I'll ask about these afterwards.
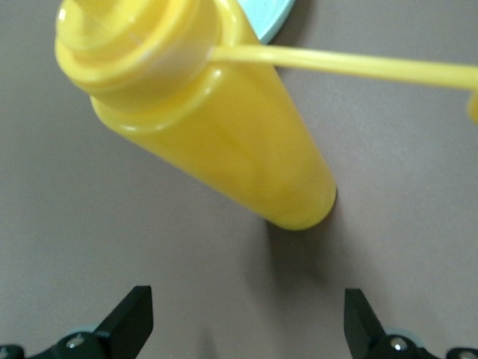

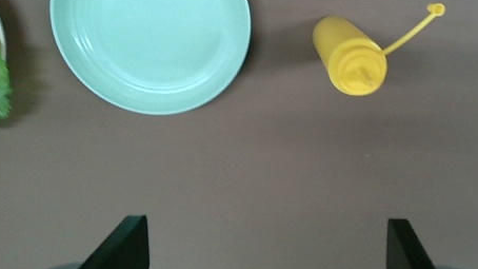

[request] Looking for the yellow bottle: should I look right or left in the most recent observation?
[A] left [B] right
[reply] [B] right
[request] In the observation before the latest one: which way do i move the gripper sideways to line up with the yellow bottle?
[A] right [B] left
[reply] [B] left
